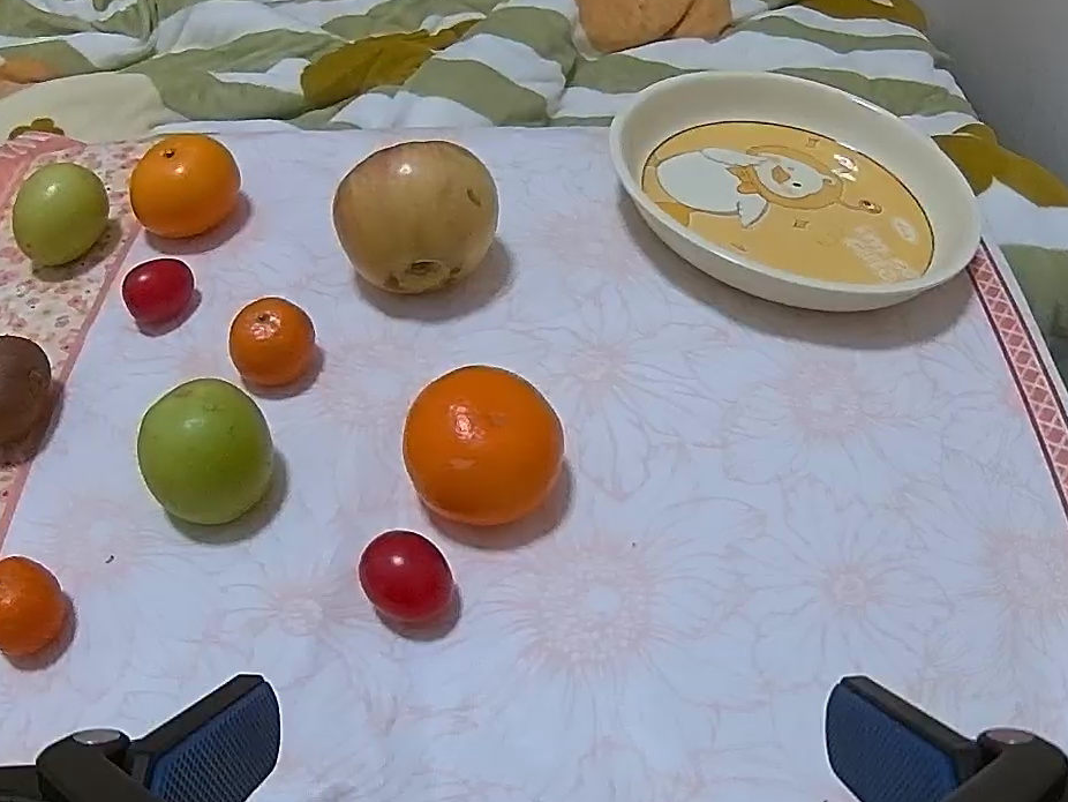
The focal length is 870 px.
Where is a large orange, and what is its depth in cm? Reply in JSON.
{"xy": [486, 440], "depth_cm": 29.5}
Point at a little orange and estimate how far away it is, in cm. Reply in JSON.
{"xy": [185, 184], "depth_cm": 38.7}
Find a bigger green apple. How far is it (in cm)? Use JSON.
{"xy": [203, 440], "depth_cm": 29.1}
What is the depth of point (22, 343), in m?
0.325
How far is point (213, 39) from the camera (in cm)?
88.8
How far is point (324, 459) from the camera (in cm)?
33.6
